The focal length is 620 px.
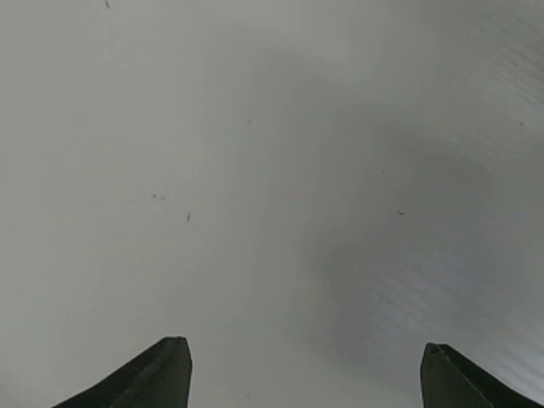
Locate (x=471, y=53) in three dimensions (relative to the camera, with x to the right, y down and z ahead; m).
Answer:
(0.064, -0.048, 0.198)

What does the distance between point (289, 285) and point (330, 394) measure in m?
0.049

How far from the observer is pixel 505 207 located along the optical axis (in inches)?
7.90

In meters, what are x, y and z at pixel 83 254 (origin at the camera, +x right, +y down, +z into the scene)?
(-0.088, 0.024, 0.294)

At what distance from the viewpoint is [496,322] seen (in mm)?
209

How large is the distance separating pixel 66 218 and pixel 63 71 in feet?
0.217

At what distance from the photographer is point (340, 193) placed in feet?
0.747

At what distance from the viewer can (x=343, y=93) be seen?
0.220 meters

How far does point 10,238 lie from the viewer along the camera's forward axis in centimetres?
31.6

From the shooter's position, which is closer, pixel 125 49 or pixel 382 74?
pixel 382 74

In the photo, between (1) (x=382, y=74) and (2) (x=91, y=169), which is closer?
(1) (x=382, y=74)

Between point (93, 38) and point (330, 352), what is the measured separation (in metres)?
0.162

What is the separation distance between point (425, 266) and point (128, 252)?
135mm

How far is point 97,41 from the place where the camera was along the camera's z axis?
0.872 ft

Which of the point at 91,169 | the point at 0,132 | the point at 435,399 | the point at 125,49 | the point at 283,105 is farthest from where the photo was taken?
the point at 0,132

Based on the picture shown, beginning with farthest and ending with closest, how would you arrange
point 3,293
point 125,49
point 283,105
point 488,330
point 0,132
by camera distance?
point 3,293
point 0,132
point 125,49
point 283,105
point 488,330

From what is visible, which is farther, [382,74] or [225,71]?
[225,71]

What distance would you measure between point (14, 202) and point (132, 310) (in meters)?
0.081

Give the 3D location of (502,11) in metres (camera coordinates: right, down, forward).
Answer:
(0.071, -0.059, 0.191)

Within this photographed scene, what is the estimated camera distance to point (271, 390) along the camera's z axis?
0.851ft

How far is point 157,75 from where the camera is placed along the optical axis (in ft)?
0.838

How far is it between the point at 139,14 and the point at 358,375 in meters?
0.167

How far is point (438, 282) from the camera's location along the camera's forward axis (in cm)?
21.6
